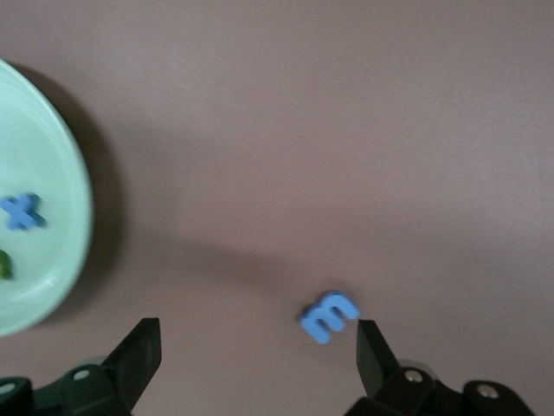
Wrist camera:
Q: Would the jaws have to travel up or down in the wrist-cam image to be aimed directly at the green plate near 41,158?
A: up
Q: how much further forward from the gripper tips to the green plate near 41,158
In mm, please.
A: 74 mm
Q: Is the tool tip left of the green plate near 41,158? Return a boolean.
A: false
